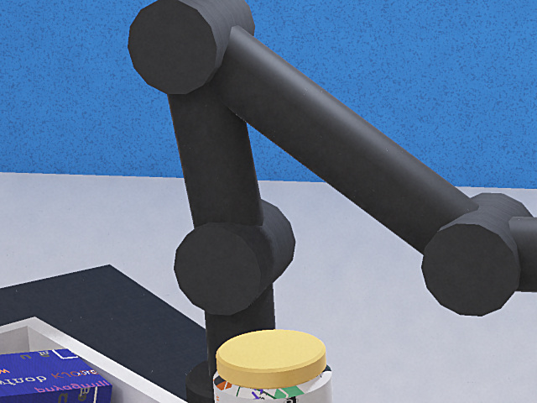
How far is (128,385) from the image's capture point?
1188 millimetres

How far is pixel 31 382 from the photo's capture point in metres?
1.18

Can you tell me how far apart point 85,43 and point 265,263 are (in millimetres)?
3339

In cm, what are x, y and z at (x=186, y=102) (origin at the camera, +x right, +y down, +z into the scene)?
(-6.5, -7.9, 133.0)

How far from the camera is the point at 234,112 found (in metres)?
1.34

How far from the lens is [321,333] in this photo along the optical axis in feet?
11.35

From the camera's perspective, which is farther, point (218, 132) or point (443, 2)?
point (443, 2)

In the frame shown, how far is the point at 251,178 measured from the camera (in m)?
1.36

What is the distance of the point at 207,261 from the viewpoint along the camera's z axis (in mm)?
1351

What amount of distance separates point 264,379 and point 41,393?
0.514 feet

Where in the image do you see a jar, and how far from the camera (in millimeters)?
(273, 368), 1134 millimeters

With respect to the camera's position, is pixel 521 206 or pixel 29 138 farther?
pixel 29 138

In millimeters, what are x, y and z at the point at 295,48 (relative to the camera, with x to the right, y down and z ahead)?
(72, -403, 4432)

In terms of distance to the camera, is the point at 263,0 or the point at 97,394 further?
the point at 263,0

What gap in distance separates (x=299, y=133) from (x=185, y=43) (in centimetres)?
11.2

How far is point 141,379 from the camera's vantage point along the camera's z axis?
3.924ft

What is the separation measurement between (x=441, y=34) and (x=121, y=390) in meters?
3.20

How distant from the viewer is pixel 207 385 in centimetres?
139.4
